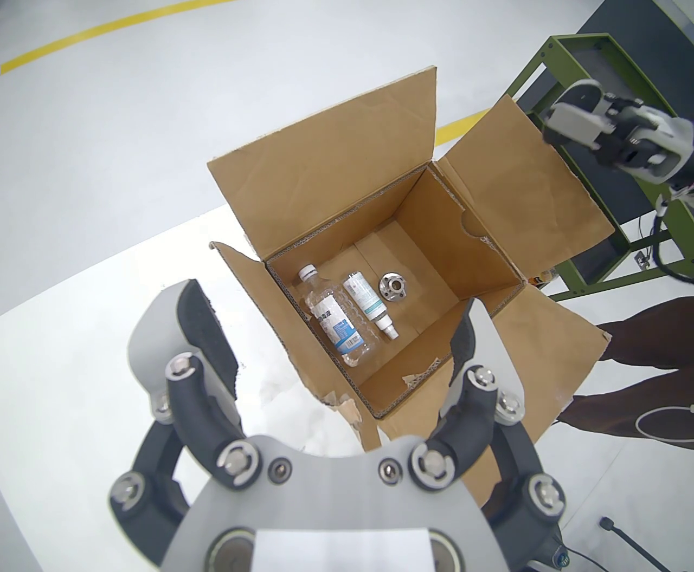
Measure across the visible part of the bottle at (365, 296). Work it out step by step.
True span ~ 14.1 cm
Opposite edges: (349, 274), (395, 338)
Apparent span = sqrt((395 - 349)**2 + (338 - 274)**2) = 79 px
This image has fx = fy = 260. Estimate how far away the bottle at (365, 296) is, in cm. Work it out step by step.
Depth = focal length * true span / apparent span = 260 * 14.1 / 79 = 46.4 cm
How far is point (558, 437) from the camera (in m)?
1.14
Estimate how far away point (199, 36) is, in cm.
132.4
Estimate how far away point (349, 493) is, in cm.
5.4
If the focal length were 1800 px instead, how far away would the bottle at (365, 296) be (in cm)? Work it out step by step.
Depth = focal length * true span / apparent span = 1800 * 14.1 / 79 = 321.3 cm
